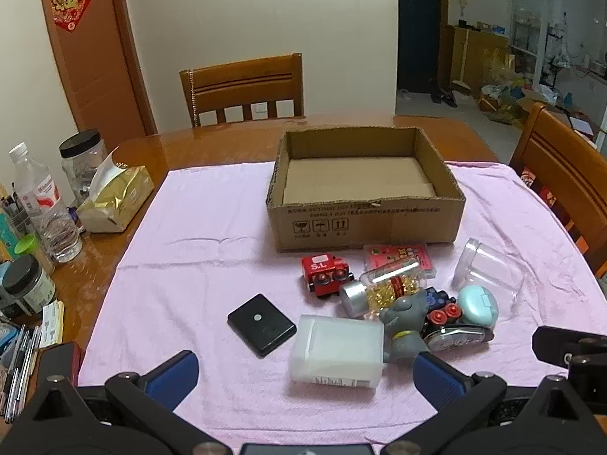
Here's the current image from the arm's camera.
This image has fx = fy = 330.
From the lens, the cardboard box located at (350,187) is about 51.2 centimetres away.
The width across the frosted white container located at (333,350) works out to 8.2 centimetres.
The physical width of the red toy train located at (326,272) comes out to 5.3 centimetres.
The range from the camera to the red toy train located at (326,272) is 37.5 centimetres.
